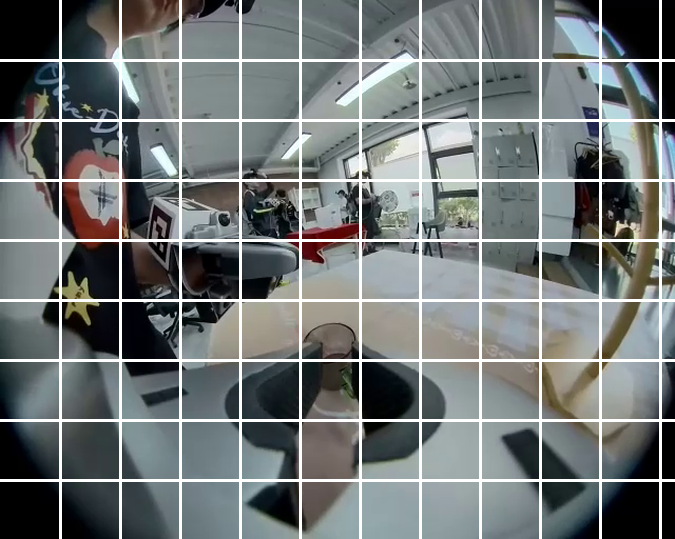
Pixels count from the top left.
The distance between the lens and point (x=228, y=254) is 0.14 m.
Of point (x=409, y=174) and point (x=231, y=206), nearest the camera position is point (x=409, y=174).
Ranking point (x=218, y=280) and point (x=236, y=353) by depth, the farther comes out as point (x=236, y=353).
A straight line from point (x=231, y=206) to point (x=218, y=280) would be 4.68 m long.
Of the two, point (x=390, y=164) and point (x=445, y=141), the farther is point (x=390, y=164).
